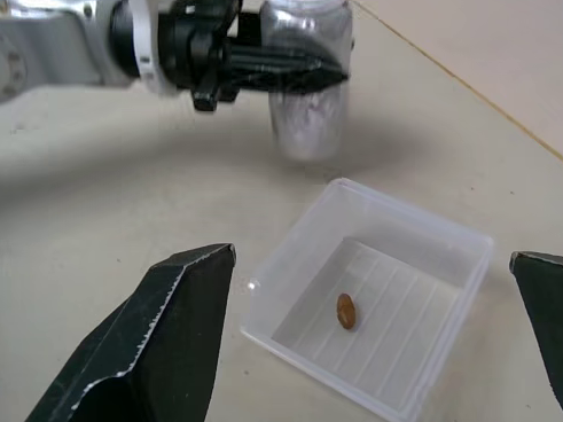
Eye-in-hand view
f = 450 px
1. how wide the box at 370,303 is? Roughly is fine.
about 4 inches
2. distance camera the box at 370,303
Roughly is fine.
about 11 inches
